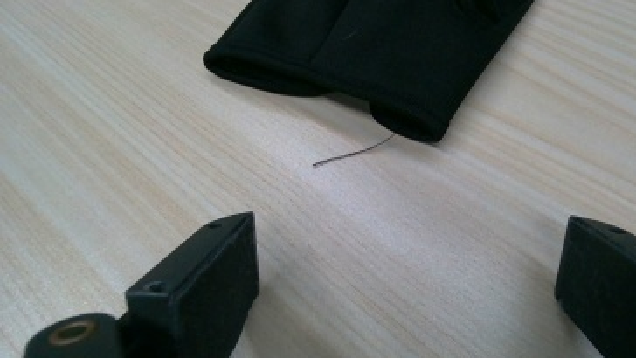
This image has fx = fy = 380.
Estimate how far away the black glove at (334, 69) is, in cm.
13.9
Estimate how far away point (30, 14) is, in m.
0.160
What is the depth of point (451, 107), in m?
0.125
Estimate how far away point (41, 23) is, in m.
0.157
